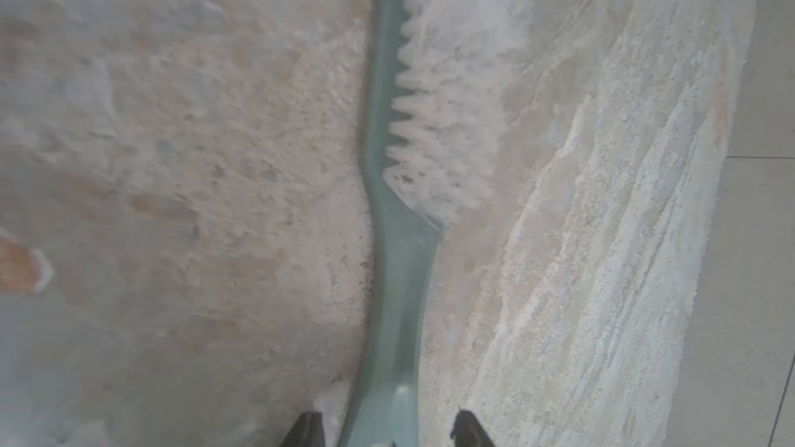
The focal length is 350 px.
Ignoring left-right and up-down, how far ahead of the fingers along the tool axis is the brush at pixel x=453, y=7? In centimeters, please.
5.1 centimeters.
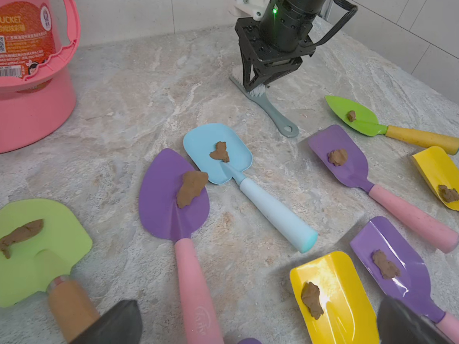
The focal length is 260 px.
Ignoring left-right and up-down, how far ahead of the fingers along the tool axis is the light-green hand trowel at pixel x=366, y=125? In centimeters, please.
33.5 centimeters.
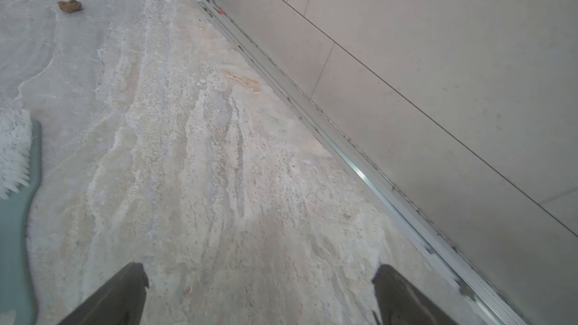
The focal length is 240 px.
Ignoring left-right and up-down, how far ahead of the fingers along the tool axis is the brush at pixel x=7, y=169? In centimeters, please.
9.4 centimeters.
